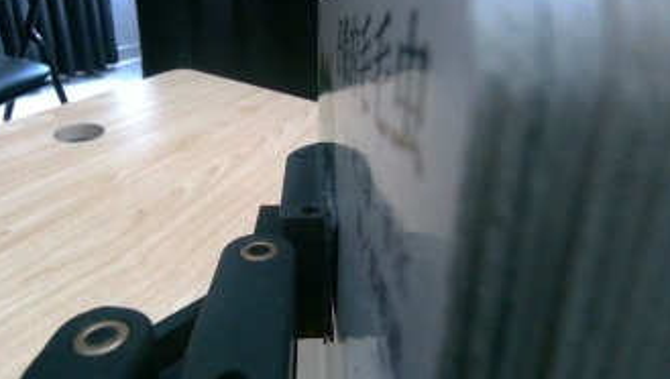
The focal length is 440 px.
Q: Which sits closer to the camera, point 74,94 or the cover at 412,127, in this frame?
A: cover at 412,127
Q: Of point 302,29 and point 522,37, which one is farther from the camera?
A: point 302,29
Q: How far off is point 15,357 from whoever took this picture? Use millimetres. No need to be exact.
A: 231
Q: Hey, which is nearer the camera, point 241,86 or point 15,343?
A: point 15,343
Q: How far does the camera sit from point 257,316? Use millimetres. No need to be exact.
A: 66
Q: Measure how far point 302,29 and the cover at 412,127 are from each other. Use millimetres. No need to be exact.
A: 1476
